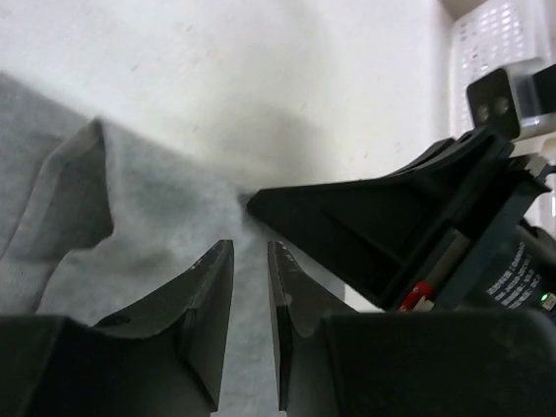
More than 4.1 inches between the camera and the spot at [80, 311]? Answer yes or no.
yes
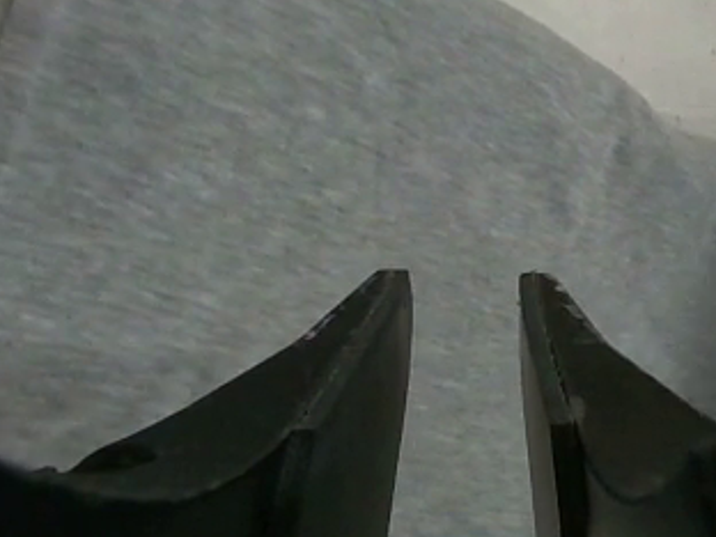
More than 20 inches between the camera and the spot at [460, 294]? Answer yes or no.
no
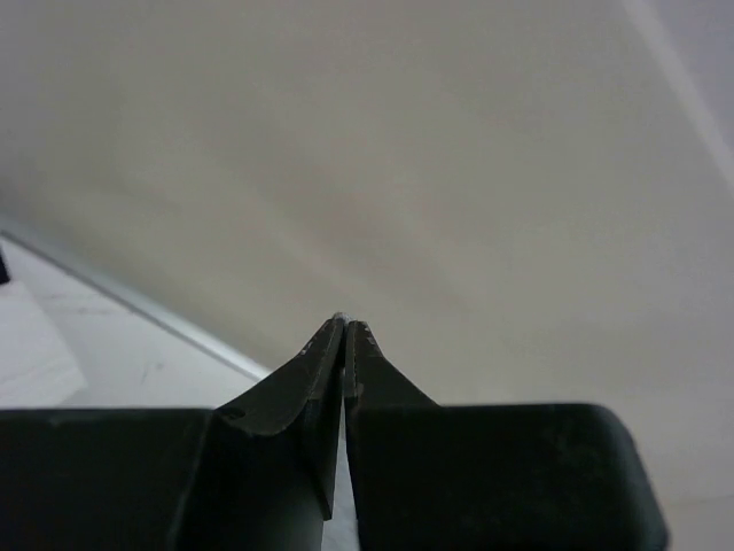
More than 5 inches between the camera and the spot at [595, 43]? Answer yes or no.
yes
